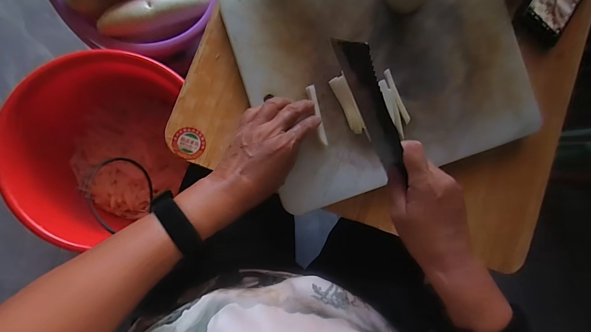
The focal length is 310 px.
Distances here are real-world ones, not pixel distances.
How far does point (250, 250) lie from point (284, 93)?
22.8 centimetres

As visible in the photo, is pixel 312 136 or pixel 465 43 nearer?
pixel 312 136

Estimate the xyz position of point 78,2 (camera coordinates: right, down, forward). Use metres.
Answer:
(-0.405, -0.306, 0.585)

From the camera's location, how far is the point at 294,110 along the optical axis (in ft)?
1.177

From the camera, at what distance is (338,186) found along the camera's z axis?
16.19 inches

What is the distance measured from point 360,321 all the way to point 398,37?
0.366m

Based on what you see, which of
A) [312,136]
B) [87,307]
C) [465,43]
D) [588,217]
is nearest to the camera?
[87,307]

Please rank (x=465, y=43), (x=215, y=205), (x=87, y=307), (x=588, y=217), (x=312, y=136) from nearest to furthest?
(x=87, y=307)
(x=215, y=205)
(x=312, y=136)
(x=465, y=43)
(x=588, y=217)

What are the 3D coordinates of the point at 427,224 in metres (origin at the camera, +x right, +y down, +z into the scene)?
(0.129, 0.057, 0.305)

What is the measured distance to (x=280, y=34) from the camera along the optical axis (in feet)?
1.326

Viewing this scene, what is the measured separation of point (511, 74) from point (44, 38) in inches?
46.09

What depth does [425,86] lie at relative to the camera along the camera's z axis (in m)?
0.435

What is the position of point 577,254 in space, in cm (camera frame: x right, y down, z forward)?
(98.4, 30.7, 108.9)

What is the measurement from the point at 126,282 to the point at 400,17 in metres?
0.451

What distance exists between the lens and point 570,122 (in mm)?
1133

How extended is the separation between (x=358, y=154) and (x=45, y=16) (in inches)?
40.46

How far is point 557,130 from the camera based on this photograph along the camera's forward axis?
49.5 cm

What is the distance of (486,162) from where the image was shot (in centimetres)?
46.8

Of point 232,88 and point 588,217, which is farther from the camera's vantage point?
point 588,217

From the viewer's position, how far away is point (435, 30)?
1.454 feet

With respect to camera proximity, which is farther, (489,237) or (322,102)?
(489,237)

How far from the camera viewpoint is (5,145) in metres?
0.533

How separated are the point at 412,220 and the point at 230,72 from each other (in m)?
0.287
